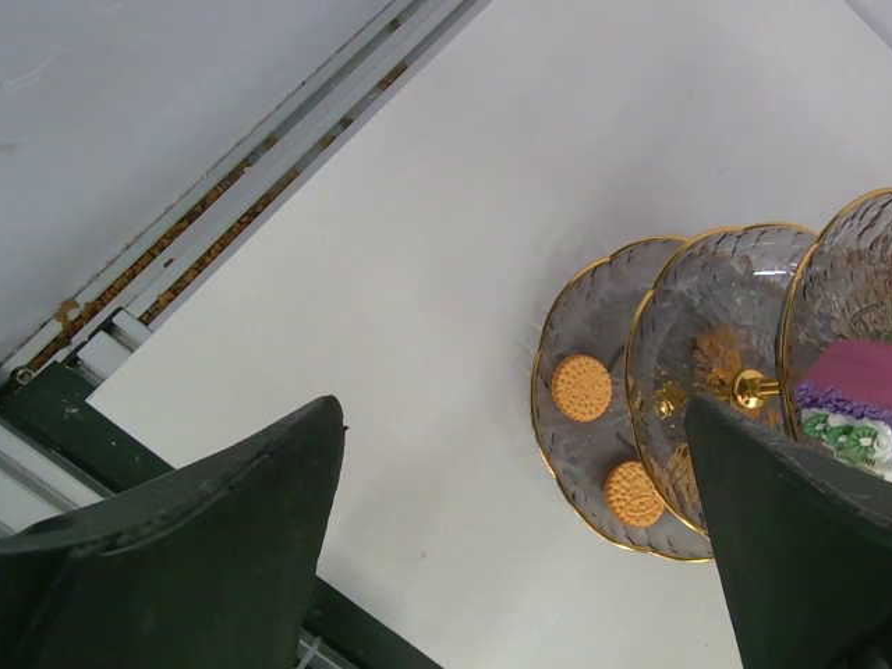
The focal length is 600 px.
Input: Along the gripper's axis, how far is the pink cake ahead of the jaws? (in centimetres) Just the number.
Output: 4.5
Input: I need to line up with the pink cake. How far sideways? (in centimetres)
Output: right: 13.5
